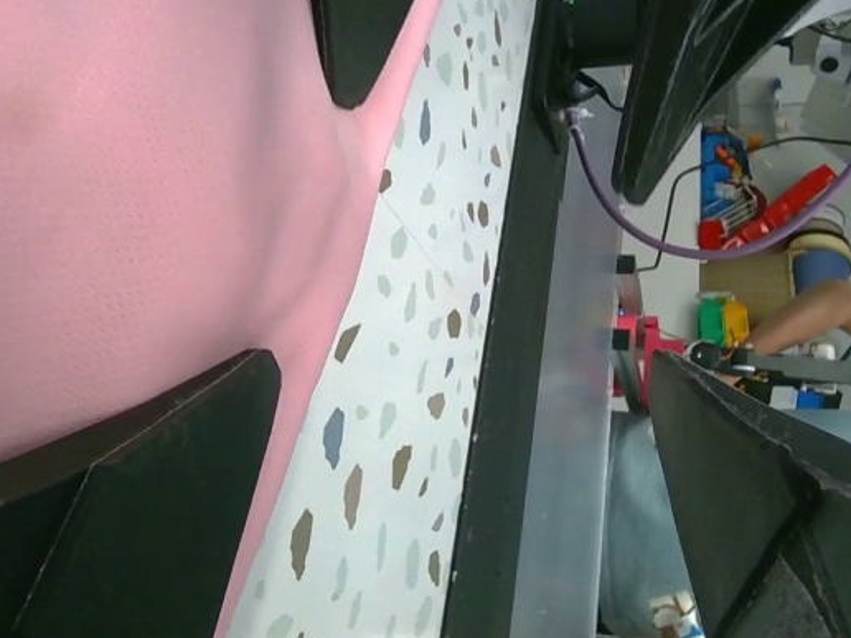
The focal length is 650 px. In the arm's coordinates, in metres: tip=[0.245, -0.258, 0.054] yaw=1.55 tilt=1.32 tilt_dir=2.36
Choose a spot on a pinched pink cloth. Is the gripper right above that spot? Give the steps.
Pinched pink cloth: at (165, 185)
Where the gripper would land: (285, 348)
Error right in the picture ≈ -0.042 m
Error up in the picture ≈ 0.039 m
Picture right, in the arm's axes = (cos(yaw), sin(yaw)) = (cos(1.55), sin(1.55)) = (0.021, 1.000)
Picture up, in the arm's axes = (-sin(yaw), cos(yaw)) = (-1.000, 0.021)
Move = error right × picture right + error up × picture up = -0.042 × (0.021, 1.000) + 0.039 × (-1.000, 0.021) = (-0.040, -0.041) m
Target = tip + move = (0.245, -0.258) + (-0.040, -0.041) = (0.205, -0.299) m
Distance to move = √((-0.040)² + (-0.041)²) = 0.057 m
Lined up (within 0.02 m)? 0.057 ≥ 0.02, so no
